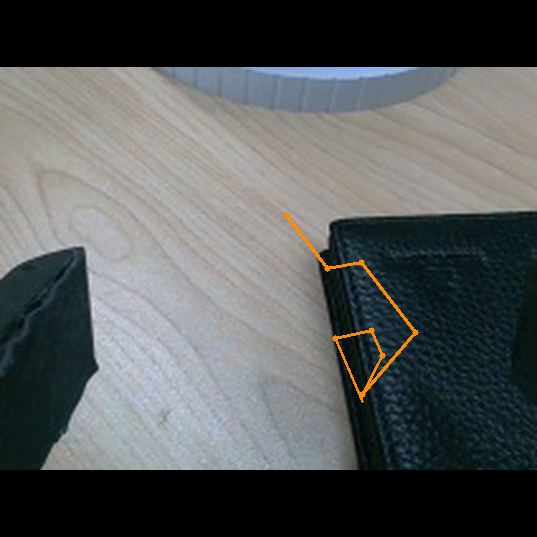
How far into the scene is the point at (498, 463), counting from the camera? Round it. 0.12 meters.
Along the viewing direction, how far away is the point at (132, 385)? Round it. 0.14 meters.
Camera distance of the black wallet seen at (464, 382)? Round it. 0.13 meters.
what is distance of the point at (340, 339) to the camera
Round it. 0.15 meters.
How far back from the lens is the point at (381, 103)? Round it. 0.20 meters.
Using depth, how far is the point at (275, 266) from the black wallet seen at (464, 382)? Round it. 0.06 meters.
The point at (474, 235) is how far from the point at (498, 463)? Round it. 0.06 meters.
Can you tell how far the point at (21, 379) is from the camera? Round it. 0.07 meters.
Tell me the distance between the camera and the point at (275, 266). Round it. 0.16 meters.
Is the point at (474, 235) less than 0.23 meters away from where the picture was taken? Yes.
